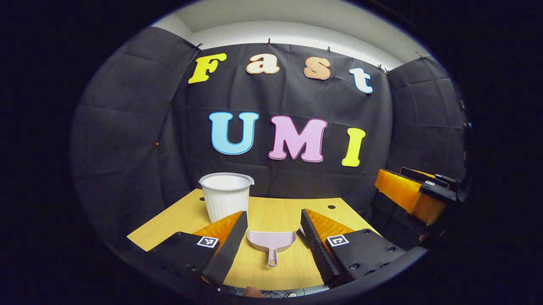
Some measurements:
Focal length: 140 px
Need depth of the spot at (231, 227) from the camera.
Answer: Depth: 94mm.
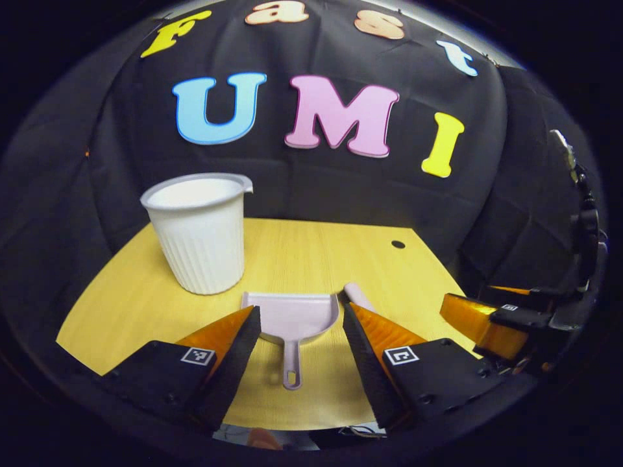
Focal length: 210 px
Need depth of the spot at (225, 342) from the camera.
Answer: Depth: 85mm.
